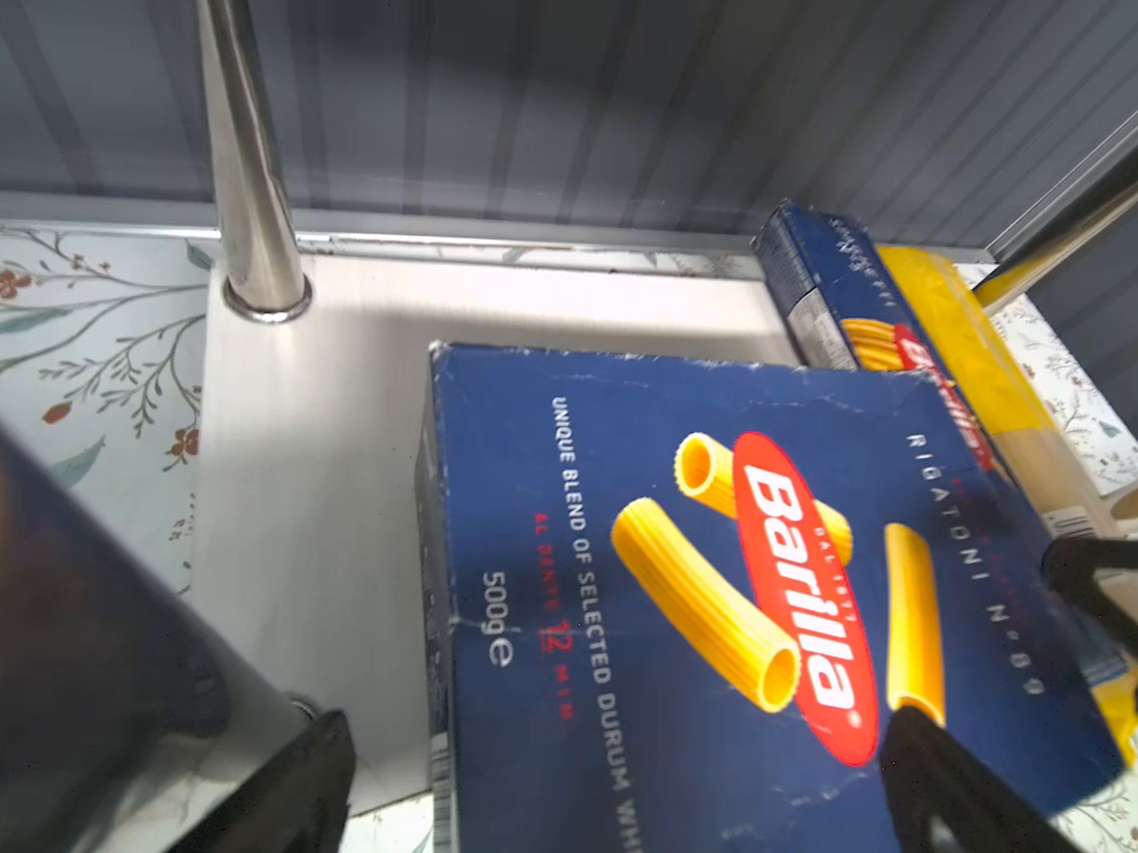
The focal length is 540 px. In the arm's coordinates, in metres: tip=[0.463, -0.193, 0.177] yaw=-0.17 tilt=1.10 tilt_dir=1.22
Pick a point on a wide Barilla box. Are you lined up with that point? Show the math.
Wide Barilla box: at (726, 559)
Where the gripper would land if lowered straight down: (578, 757)
Error right in the picture ≈ 0.040 m
Error up in the picture ≈ 0.045 m
Picture right, in the arm's axes = (cos(yaw), sin(yaw)) = (cos(-0.17), sin(-0.17)) = (0.986, -0.169)
Picture up, in the arm's axes = (-sin(yaw), cos(yaw)) = (0.169, 0.986)
Move = error right · picture right + error up · picture up = 0.040 · (0.986, -0.169) + 0.045 · (0.169, 0.986) = (0.047, 0.038) m
New position = tip + move = (0.463, -0.193) + (0.047, 0.038) = (0.510, -0.155) m
Length of the move = √(0.047² + 0.038²) = 0.060 m
Lined up (within 0.02 m)? 0.060 ≥ 0.02, so no
